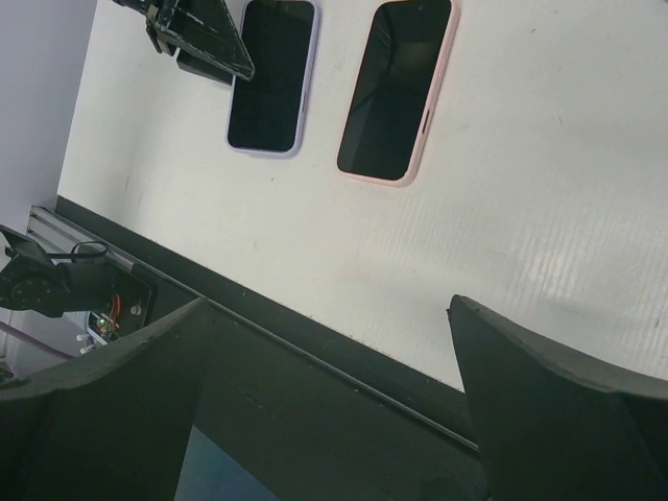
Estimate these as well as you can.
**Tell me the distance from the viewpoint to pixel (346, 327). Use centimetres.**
34.9 centimetres

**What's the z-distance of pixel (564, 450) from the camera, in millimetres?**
75 millimetres

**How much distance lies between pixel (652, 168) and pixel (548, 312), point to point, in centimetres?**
10.5 centimetres

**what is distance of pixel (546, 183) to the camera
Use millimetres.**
270 millimetres

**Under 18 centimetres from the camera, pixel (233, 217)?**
No

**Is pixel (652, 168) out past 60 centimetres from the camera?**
No

